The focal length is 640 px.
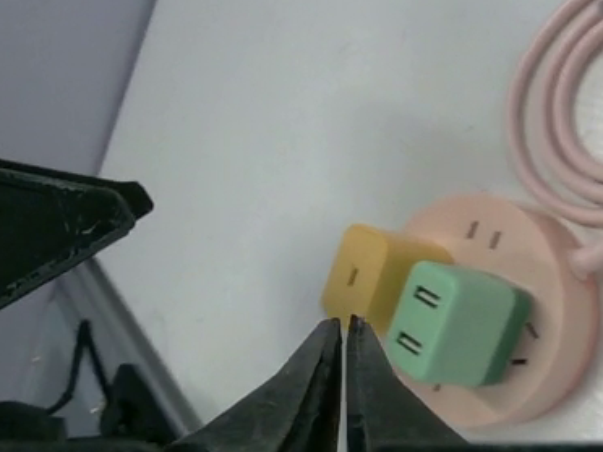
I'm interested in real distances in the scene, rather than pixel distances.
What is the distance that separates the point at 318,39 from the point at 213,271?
0.180 meters

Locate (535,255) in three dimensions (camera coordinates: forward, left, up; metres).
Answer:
(0.241, -0.092, -0.011)

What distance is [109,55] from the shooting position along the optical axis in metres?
0.631

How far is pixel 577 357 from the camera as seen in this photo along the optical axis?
0.785 ft

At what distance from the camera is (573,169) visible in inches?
10.38

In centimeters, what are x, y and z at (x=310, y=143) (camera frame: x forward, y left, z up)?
(40.9, -0.7, 5.2)

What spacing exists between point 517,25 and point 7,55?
0.462 meters

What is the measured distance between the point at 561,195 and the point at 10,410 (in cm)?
35.0

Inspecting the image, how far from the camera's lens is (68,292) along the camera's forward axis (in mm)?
671

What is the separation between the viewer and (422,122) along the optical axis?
13.24 inches

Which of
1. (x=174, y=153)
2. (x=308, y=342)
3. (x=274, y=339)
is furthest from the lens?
(x=174, y=153)

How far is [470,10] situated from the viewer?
322mm

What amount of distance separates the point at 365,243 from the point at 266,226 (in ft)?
0.594

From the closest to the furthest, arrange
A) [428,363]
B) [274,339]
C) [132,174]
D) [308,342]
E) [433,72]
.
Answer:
[308,342] → [428,363] → [433,72] → [274,339] → [132,174]

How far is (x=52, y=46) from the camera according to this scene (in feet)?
1.976

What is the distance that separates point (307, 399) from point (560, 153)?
0.211 m

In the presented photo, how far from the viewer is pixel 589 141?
260 millimetres

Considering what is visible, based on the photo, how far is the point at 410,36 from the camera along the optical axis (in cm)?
35.3

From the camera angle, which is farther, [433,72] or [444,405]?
[433,72]

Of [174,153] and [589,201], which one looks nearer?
[589,201]

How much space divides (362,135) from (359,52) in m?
0.053

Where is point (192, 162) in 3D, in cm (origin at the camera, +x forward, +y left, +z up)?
(52.2, 8.6, 5.0)

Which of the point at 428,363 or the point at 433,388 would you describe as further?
the point at 433,388
